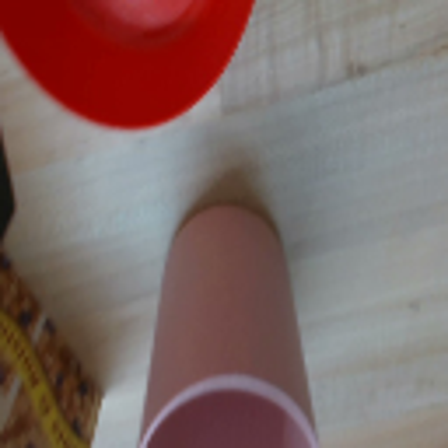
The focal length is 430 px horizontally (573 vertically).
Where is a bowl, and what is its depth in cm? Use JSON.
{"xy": [131, 54], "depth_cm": 18.8}
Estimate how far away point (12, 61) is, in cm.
19.8
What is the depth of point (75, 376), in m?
0.255
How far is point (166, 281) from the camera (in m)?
0.209
